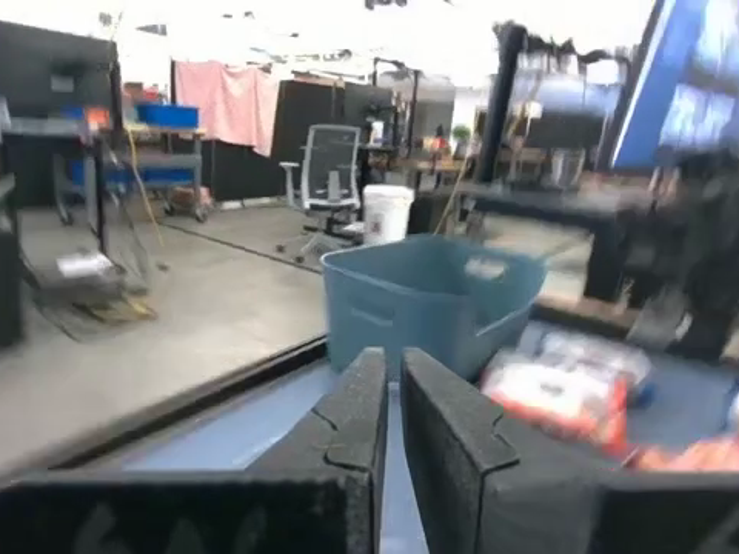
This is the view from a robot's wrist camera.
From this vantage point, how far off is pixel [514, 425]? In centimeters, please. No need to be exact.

The depth is 7 cm.

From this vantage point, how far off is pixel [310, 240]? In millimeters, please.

Roughly 4727 mm from the viewpoint.

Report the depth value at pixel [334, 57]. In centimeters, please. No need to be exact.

Roughly 539 cm.

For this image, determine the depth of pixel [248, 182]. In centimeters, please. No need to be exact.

I'd estimate 588 cm.

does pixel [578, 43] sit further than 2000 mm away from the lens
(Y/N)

N

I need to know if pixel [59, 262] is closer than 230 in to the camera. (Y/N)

Y

